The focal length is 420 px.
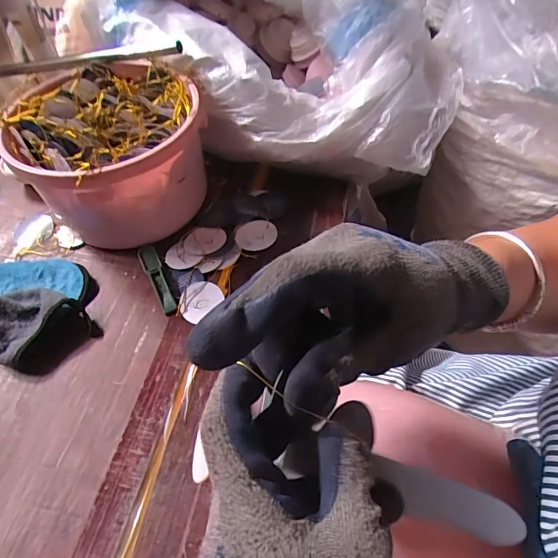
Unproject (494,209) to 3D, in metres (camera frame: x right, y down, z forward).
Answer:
(0.311, -0.101, 0.612)

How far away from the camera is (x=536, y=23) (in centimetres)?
49.3

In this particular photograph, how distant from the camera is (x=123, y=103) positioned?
1.597 ft

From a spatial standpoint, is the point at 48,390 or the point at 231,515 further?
the point at 48,390

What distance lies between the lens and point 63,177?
417mm

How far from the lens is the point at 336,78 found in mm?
581

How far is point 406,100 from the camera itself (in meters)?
0.529

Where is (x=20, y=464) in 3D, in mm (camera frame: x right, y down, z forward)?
(-236, 170, 387)

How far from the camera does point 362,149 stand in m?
0.526

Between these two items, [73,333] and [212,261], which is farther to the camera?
[212,261]

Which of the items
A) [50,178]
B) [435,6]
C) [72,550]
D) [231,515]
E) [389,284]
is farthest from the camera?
[435,6]

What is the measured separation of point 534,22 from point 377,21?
0.183 m

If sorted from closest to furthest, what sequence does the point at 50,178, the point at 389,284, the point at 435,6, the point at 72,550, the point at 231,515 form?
the point at 231,515 → the point at 389,284 → the point at 72,550 → the point at 50,178 → the point at 435,6

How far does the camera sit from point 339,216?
55.8cm

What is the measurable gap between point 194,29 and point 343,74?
200 mm

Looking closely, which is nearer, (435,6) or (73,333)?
(73,333)

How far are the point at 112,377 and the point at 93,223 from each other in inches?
7.06

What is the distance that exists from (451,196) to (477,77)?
0.571 feet

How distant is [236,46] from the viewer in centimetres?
51.8

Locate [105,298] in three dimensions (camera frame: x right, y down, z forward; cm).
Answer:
(-20.2, 2.3, 49.5)

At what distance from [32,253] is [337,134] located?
40.9cm

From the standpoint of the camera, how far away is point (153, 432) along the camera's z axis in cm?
39.8

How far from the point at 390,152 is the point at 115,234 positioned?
34.9 centimetres
